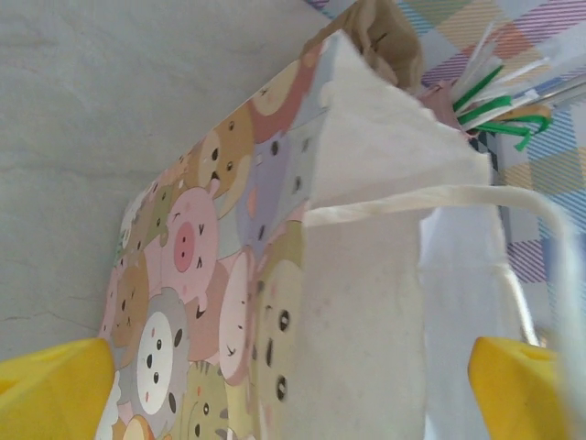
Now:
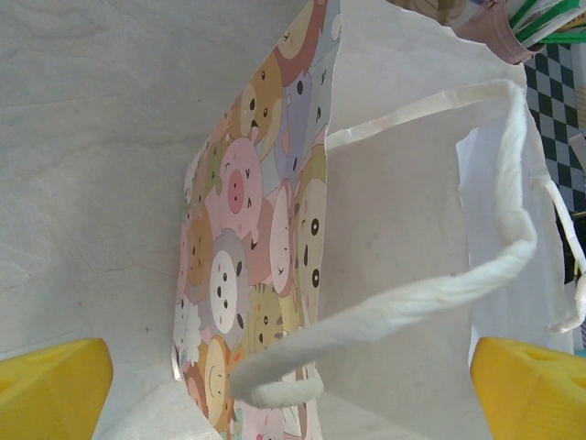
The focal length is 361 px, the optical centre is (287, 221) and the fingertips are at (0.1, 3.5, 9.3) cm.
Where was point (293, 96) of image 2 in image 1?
[265, 156]
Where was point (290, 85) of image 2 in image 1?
[263, 143]
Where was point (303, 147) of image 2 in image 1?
[274, 216]
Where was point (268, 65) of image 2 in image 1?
[239, 117]
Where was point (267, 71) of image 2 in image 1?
[237, 122]
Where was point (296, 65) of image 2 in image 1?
[272, 124]
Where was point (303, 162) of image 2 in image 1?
[273, 235]
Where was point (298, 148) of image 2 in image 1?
[267, 216]
